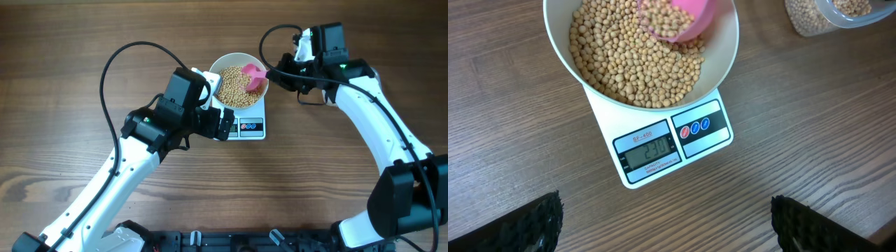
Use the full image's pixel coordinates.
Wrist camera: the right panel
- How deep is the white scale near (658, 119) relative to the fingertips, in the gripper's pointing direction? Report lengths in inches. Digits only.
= 6.8
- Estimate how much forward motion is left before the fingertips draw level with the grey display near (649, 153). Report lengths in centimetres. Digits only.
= 15.2
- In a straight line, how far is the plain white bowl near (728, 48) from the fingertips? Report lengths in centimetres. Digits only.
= 17.2
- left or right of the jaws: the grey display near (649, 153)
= left
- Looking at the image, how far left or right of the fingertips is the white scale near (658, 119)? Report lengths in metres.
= left: 0.017
